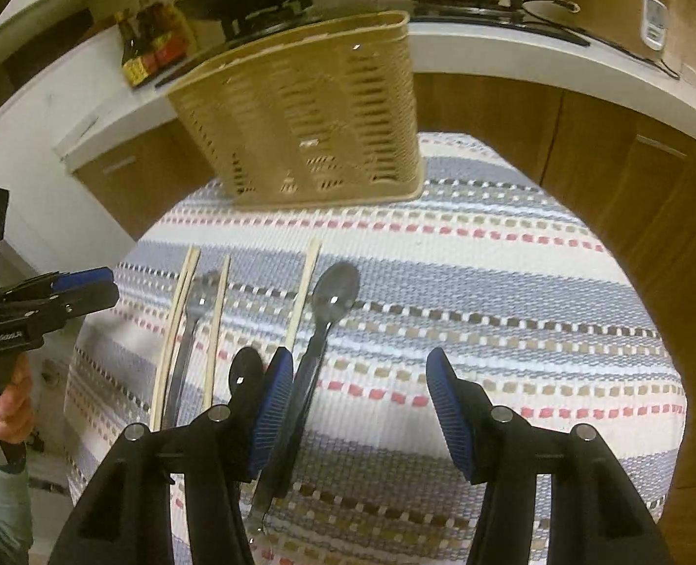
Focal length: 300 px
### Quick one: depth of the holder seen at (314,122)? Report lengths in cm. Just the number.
18.5

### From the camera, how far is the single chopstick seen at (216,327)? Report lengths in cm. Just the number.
21.6

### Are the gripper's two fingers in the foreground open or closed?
Open, with a gap between them.

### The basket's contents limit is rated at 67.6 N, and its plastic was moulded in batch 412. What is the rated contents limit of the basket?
67.6 N

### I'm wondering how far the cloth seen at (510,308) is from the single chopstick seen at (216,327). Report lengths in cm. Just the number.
21.1

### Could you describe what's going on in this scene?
A gripper reaches over a table covered with a striped woven cloth, where spoons and chopsticks are laid out near a yellowish-tan basket. Another gripper, held by a hand, comes in from the left. Behind the table are a pale kitchen counter and brown wooden cabinets.

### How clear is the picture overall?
It is bright enough to make things out, but rather grainy and soft.

